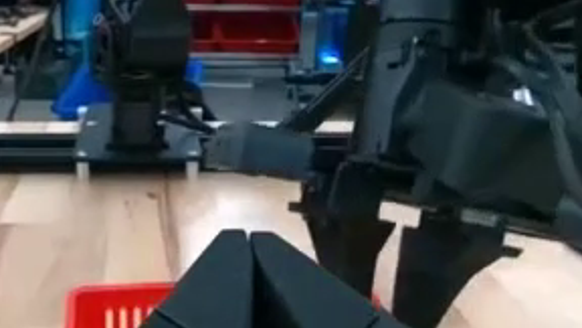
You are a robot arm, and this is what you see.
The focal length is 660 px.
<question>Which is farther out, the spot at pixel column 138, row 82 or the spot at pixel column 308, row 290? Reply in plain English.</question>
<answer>It would be the spot at pixel column 138, row 82.</answer>
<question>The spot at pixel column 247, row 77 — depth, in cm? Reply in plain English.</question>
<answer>About 360.1 cm.</answer>
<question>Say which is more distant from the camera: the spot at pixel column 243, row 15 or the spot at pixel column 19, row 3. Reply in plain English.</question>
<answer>The farther one is the spot at pixel column 243, row 15.</answer>
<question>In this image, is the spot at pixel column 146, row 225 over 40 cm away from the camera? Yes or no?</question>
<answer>Yes</answer>
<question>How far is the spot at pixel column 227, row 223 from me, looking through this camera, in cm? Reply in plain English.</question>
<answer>Around 54.5 cm.</answer>
